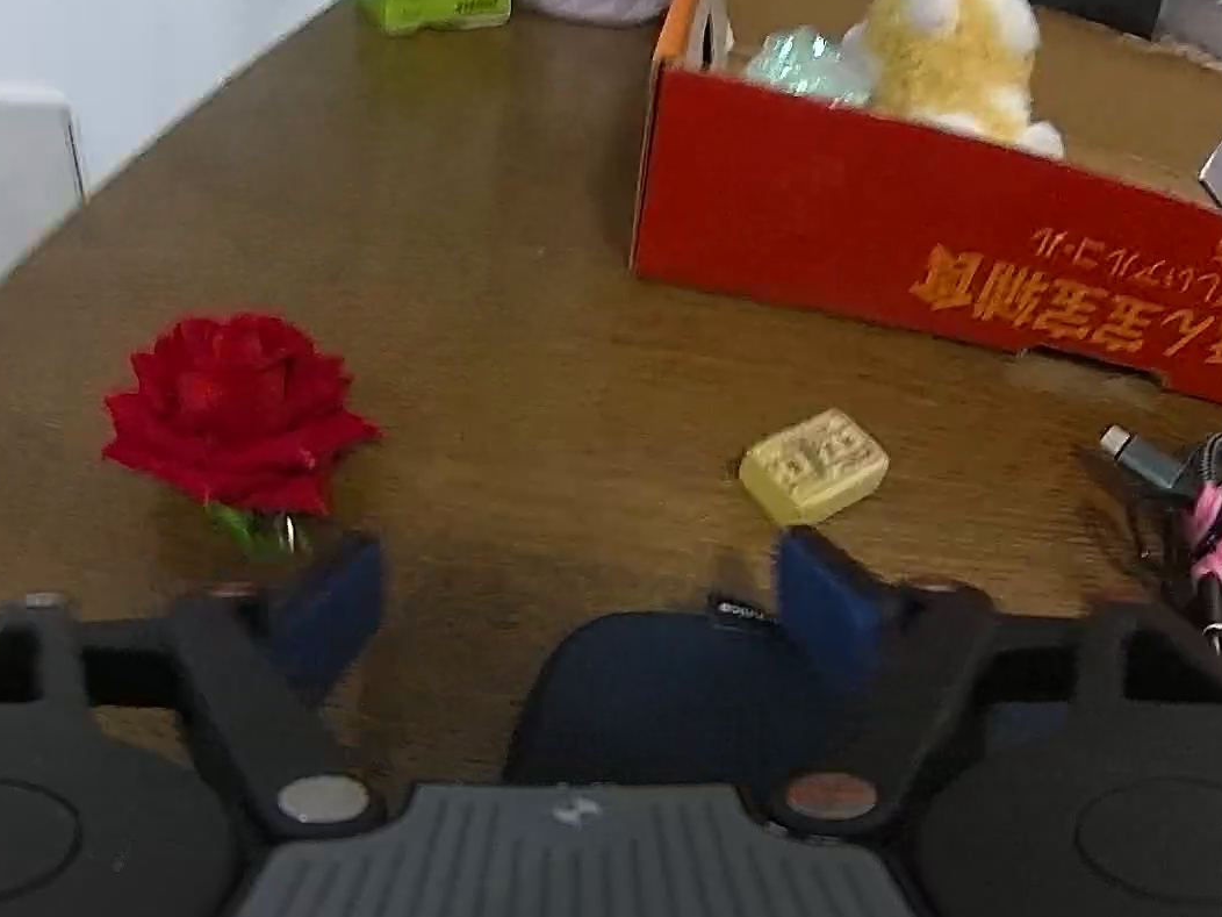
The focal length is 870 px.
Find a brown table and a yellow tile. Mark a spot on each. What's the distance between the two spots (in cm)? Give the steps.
Brown table: at (469, 257), depth: about 26.8 cm
Yellow tile: at (814, 466), depth: about 19.4 cm
Offset in the image plane: about 10.4 cm
Depth offset = 26.8 - 19.4 = 7.4 cm
Straight-line distance = sqrt(offset in the image plane^2 + depth offset^2) = sqrt(10.4^2 + 7.4^2) = 12.8 cm
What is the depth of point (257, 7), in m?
0.603
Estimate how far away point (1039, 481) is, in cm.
21.0
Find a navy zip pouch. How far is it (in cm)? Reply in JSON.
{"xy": [655, 687], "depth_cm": 12.9}
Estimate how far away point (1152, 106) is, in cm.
38.7
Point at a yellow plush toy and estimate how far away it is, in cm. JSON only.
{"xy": [957, 48], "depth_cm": 25.1}
